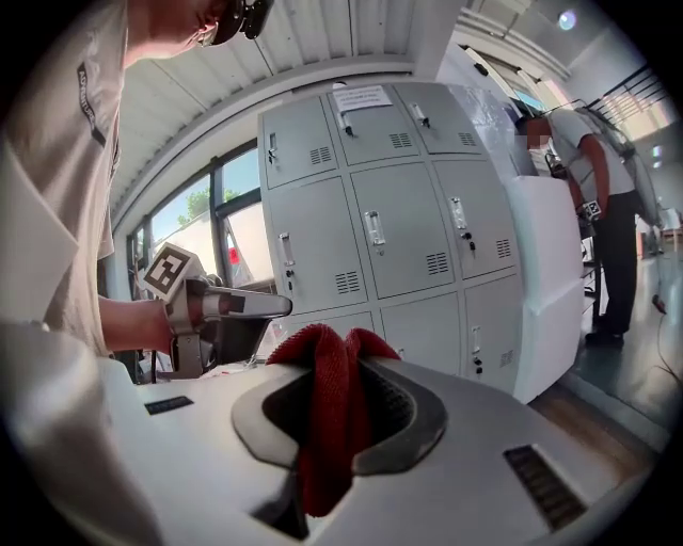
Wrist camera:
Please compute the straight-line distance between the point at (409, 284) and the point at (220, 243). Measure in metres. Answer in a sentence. A straight line from the point at (409, 284) to the point at (220, 243) would be 1.645 metres long.
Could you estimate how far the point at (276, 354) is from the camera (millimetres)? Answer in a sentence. The point at (276, 354) is at a depth of 87 millimetres.
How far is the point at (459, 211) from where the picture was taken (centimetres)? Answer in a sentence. The point at (459, 211) appears at a camera distance of 45.3 centimetres.
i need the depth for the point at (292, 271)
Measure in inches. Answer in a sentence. Looking through the camera, the point at (292, 271) is about 20.3 inches away.
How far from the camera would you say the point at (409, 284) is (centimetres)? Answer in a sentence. The camera is separated from the point at (409, 284) by 48.1 centimetres.
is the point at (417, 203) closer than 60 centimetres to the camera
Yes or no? Yes
